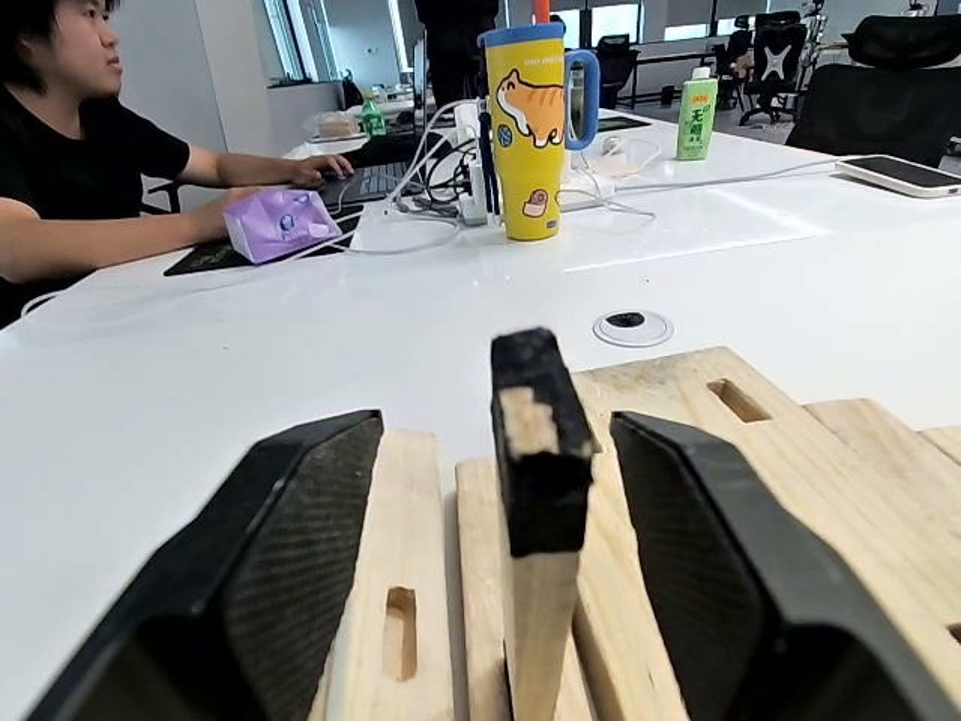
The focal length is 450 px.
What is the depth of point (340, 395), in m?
0.317
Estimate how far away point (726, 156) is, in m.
0.812
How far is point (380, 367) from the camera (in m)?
0.346
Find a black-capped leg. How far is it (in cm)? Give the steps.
Pixel: (539, 439)
Endpoints: (505, 526), (586, 521)
Span in the image = sqrt((586 - 505)**2 + (526 - 521)**2) = 81 px
Real span ~ 1.2 cm
Distance = focal length * real span / span in the image = 450 * 1.2 / 81 = 6.7 cm
